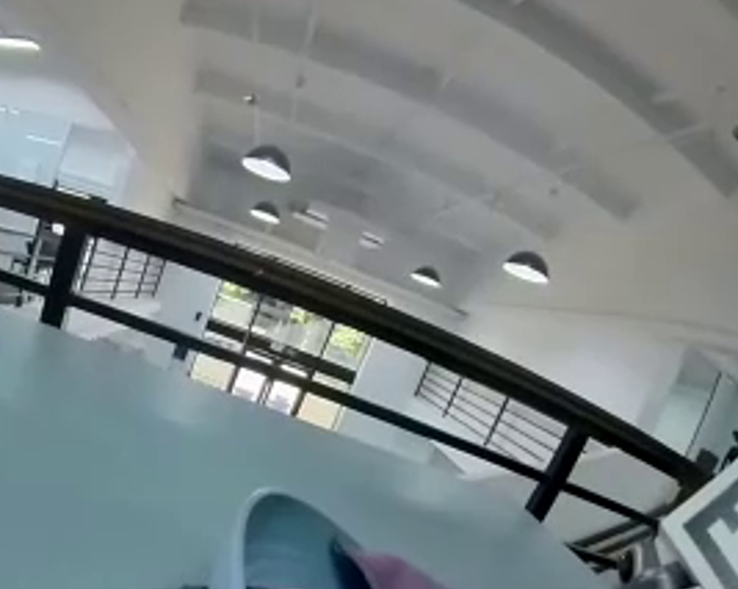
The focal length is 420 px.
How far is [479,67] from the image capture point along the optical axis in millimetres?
3976

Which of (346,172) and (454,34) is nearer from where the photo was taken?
(454,34)

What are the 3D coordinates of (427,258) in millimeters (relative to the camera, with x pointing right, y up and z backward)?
(940, 585, -7159)

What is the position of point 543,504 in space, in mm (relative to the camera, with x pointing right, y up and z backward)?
(496, -529, -1058)

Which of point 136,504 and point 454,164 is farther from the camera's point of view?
point 454,164

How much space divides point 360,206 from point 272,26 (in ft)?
10.342

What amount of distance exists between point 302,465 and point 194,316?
22.848ft

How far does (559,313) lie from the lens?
6.200m

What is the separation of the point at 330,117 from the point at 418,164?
1244mm

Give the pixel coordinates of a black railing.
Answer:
(169, 261)

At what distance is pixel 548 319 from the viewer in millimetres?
6279

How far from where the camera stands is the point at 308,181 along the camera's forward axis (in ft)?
21.306

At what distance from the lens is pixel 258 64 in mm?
4558

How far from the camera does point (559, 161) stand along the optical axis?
4.765 metres

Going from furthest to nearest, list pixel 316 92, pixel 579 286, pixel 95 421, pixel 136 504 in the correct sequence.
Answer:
pixel 579 286 → pixel 316 92 → pixel 95 421 → pixel 136 504

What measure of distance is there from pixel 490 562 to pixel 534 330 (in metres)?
6.356

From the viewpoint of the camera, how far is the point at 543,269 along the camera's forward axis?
15.712 feet

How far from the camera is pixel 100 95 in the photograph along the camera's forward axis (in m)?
3.217
